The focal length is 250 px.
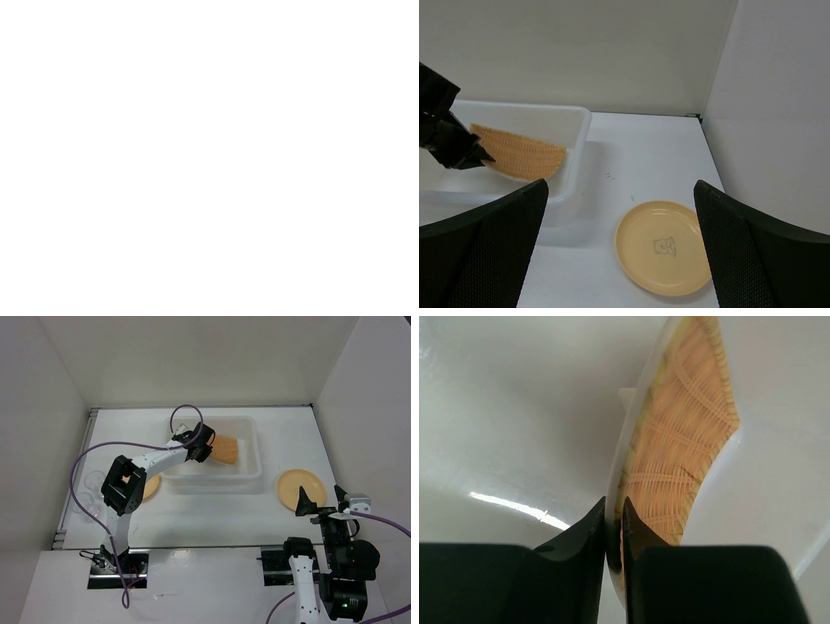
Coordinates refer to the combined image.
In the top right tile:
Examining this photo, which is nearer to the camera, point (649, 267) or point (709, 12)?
point (649, 267)

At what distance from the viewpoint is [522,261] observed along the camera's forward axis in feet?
0.372

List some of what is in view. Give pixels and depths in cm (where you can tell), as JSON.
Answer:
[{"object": "bin", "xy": [576, 128]}, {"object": "tray", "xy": [522, 156], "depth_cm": 59.6}]

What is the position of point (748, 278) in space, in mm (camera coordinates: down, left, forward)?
(40, -38, 80)

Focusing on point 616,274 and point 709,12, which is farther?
point 709,12

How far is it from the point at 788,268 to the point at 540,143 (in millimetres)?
633

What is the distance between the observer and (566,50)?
29.33 inches

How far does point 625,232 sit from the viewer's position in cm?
52.0

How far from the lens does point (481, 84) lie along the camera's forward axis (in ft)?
2.688

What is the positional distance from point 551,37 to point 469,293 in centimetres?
76.4

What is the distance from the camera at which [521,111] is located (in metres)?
0.644

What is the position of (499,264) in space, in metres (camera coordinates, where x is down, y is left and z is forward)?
(0.043, 0.049, 0.094)

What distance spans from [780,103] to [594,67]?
20.88 inches

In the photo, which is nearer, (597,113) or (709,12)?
(709,12)

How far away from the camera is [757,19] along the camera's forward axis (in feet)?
1.851

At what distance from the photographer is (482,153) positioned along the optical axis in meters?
0.496

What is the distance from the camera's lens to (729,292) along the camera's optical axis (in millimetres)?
96

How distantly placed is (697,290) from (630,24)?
2.179ft
